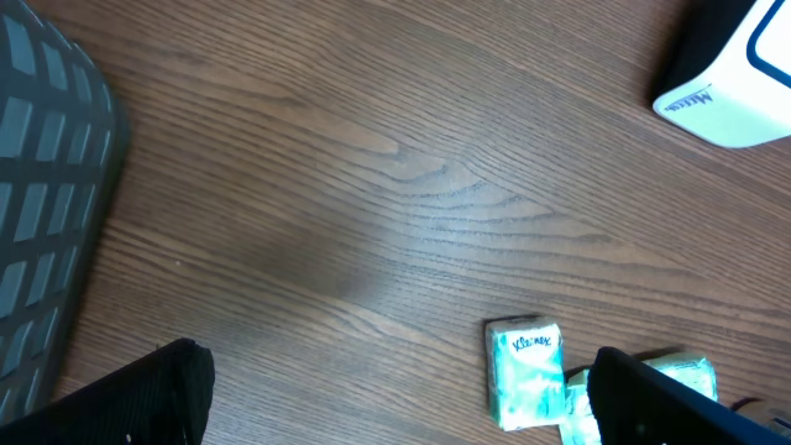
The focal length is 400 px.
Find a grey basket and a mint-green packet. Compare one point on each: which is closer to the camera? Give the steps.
Grey basket: pixel (64, 129), depth ≈ 18.4 cm
Mint-green packet: pixel (523, 339), depth ≈ 28.5 cm
Comparison: 18.4 < 28.5
Answer: grey basket
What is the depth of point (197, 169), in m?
0.28
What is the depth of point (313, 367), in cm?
29.4
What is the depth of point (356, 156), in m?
0.29
